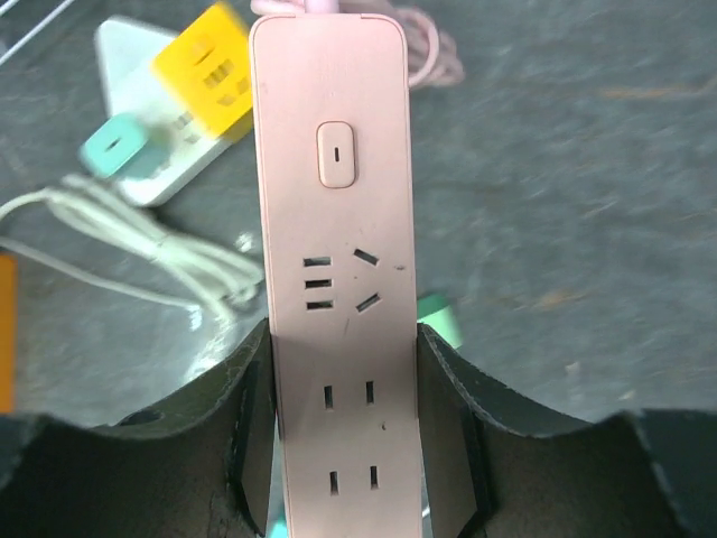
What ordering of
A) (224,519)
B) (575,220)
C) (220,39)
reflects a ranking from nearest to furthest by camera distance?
(224,519), (220,39), (575,220)

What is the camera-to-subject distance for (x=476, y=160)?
0.349 meters

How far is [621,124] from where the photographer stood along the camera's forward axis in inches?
13.42

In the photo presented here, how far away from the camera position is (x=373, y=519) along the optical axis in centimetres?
13.5

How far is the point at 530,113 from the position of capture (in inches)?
13.60

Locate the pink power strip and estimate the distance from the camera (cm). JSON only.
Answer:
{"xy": [331, 224], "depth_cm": 12.4}

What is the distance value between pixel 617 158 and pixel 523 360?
17.6 centimetres

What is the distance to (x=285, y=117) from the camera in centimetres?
11.9

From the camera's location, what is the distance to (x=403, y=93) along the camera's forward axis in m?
0.123

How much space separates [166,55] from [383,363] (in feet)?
0.789

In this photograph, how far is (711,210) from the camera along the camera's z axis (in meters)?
0.338

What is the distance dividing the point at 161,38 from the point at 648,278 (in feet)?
1.356

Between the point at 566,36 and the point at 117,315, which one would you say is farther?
the point at 117,315

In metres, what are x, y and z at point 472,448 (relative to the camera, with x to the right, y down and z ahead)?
(0.019, 0.030, 0.073)

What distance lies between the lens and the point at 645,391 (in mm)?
344

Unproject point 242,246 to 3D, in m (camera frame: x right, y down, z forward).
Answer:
(-0.094, -0.020, 0.363)

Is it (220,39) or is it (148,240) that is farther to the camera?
(148,240)

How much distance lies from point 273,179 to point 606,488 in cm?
10.3
